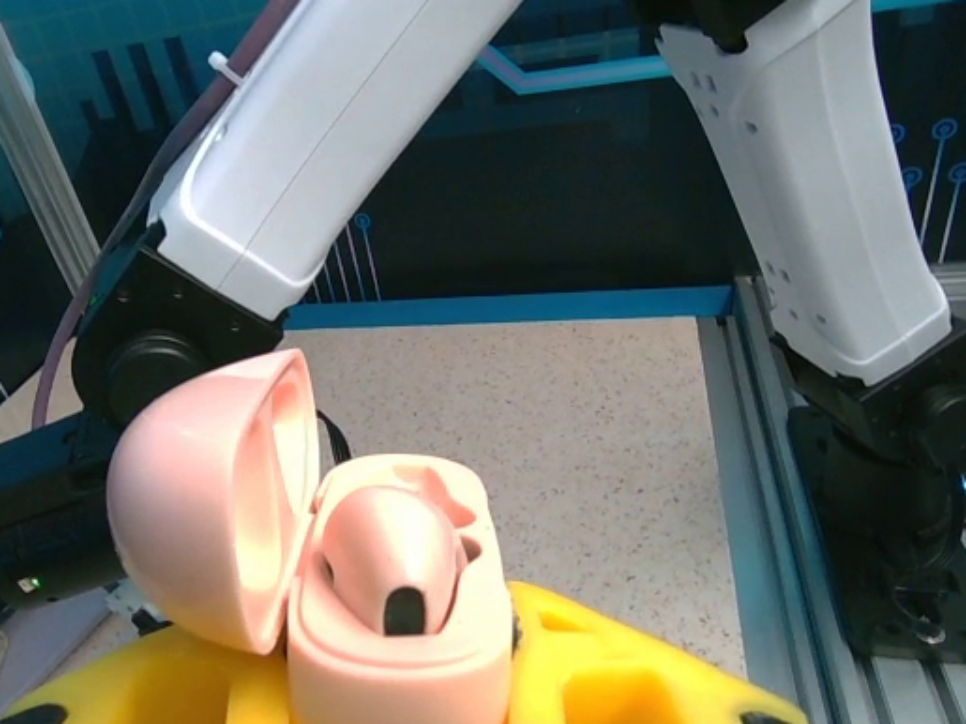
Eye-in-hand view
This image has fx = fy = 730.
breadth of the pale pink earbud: 1.3 cm.
